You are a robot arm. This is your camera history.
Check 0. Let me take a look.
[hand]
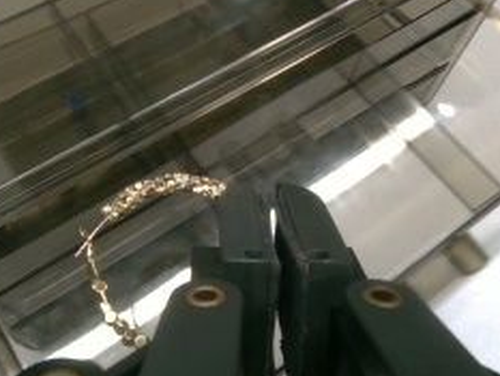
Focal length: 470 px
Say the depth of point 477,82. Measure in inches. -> The camera is 11.0 in from point 477,82.
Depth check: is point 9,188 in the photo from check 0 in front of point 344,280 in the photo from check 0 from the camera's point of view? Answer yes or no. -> no
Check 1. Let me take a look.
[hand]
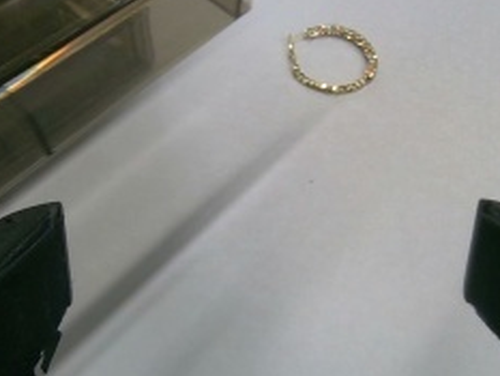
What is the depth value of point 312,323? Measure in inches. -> Point 312,323 sits about 6.8 in away.
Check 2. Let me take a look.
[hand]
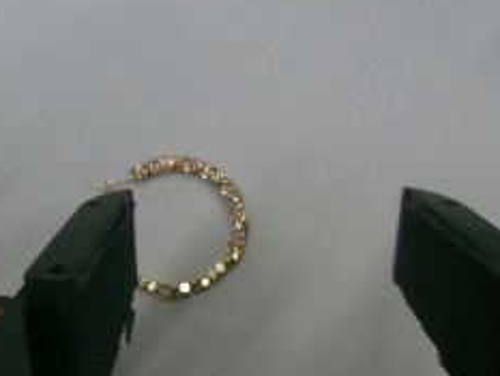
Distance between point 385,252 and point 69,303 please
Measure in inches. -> approx 4.0 in
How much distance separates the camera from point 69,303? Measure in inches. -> Point 69,303 sits about 2.6 in away.
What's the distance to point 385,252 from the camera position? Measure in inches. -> The camera is 5.7 in from point 385,252.
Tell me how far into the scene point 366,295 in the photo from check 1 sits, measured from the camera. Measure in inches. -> Estimated at 7.0 in.
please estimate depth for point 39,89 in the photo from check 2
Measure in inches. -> Roughly 6.1 in.
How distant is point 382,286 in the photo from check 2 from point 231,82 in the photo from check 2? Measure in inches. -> Roughly 3.3 in.
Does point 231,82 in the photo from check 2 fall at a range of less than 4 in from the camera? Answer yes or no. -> no
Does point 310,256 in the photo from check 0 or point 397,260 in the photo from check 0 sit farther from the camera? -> Point 397,260 in the photo from check 0.
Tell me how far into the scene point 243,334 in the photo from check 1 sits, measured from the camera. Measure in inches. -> Depth: 6.6 in.
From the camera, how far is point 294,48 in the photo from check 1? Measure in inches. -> I'd say 9.5 in.
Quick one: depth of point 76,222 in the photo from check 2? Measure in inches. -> Its depth is about 3.4 in.
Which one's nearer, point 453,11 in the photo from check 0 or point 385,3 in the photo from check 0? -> Point 385,3 in the photo from check 0 is closer.
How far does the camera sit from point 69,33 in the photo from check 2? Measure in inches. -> Approximately 6.6 in.
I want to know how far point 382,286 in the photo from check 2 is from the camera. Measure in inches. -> The depth is 5.5 in.
